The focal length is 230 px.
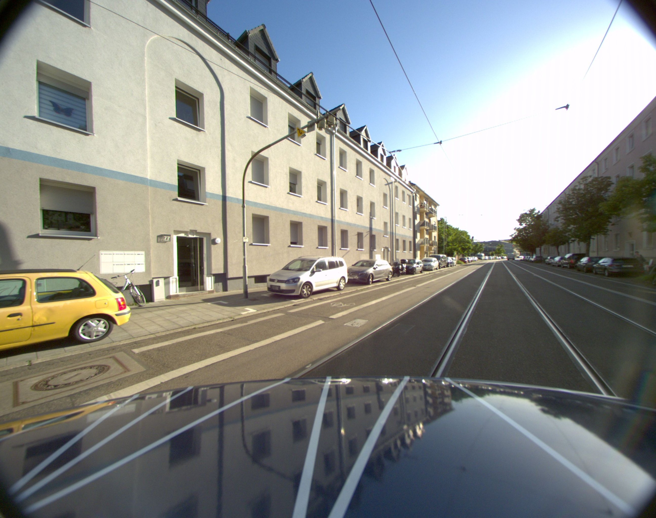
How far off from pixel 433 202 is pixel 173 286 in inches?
1701

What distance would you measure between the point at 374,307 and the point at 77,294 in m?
7.61

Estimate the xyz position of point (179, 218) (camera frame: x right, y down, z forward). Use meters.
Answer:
(-5.63, -1.60, 8.67)

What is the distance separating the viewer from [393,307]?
26.0 ft

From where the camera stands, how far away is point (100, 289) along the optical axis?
15.5 ft

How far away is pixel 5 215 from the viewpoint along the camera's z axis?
5579mm

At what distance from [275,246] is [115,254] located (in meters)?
6.39

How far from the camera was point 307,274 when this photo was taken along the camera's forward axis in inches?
360

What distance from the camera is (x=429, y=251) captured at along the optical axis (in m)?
42.5

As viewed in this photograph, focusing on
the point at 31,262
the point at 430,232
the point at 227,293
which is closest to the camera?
the point at 31,262

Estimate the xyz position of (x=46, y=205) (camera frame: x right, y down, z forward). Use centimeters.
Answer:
(-773, -152, 629)

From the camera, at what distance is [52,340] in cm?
396

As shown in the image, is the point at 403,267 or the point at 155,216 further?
the point at 403,267

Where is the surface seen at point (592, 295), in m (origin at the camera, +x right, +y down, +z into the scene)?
(11.02, 1.41, 9.65)

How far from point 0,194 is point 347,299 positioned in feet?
33.4

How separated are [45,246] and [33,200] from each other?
1.17 metres

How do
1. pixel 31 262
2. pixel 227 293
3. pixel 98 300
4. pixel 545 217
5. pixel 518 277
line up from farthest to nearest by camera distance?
pixel 545 217
pixel 518 277
pixel 227 293
pixel 31 262
pixel 98 300

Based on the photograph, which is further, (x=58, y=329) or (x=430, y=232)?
(x=430, y=232)

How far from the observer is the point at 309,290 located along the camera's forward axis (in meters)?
9.04

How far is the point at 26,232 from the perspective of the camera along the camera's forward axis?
5817mm

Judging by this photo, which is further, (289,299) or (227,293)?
(227,293)

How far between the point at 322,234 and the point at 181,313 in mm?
10431

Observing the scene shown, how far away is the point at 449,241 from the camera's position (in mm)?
52499
